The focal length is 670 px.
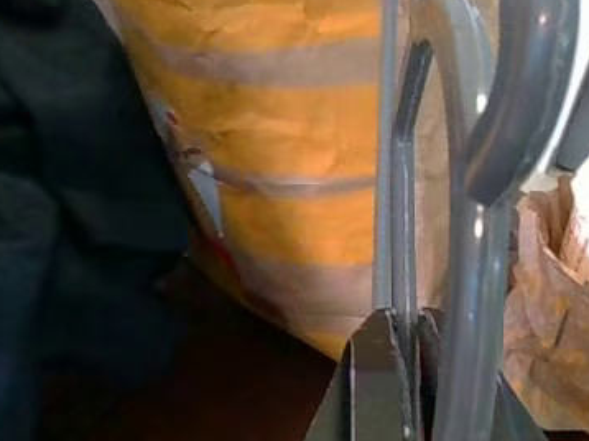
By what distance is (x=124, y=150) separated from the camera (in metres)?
0.281

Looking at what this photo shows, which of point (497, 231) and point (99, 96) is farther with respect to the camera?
point (99, 96)

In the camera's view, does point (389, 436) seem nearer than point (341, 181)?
Yes

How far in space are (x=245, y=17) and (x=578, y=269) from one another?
17.0 centimetres

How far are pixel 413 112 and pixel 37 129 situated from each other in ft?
0.580

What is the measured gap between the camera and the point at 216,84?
23.9cm

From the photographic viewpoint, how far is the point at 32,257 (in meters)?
0.230

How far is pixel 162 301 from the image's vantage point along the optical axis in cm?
30.2

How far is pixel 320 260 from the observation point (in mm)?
281

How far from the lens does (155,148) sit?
293 mm

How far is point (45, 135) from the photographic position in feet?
0.825

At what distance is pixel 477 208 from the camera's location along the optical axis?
2.16 inches

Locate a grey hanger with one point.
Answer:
(479, 246)

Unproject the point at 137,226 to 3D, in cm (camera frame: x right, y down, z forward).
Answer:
(-6.5, 0.3, 28.3)

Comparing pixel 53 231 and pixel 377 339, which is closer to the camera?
pixel 377 339

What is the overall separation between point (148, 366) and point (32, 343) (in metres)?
0.069

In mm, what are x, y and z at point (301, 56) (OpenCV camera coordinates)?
(3, -55, 228)

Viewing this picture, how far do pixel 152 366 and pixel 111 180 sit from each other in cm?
8.3
